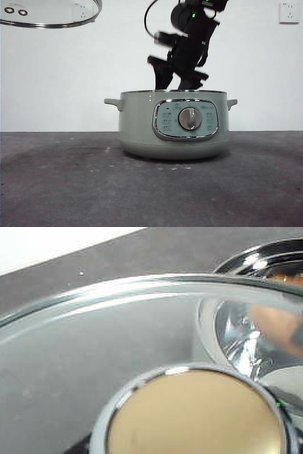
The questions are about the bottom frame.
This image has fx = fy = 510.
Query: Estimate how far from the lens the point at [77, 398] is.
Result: About 0.17 m
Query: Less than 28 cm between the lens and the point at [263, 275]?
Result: No
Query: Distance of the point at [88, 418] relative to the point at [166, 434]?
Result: About 0.07 m
